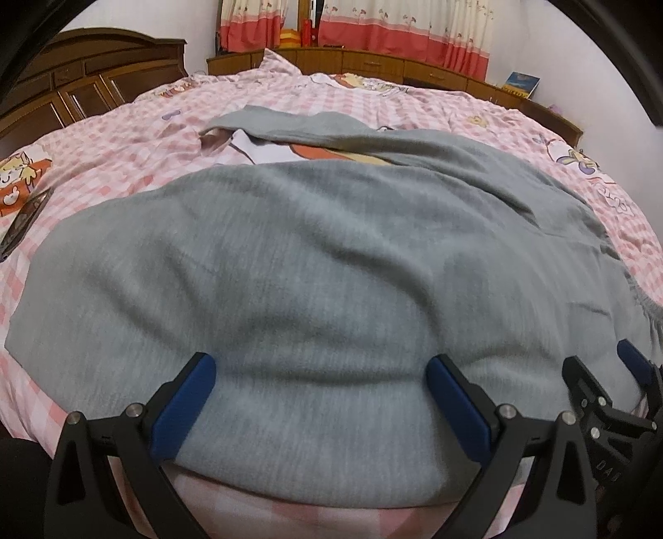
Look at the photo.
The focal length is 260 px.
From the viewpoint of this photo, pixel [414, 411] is 3.2 inches away.
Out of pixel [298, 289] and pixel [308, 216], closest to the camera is pixel [298, 289].
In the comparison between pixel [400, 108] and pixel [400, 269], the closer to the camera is pixel [400, 269].
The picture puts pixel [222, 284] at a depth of 4.0 inches.
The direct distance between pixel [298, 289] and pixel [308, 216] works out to 1.7 inches.
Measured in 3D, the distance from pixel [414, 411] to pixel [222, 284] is 3.6 inches.
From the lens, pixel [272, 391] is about 3.3 inches away.
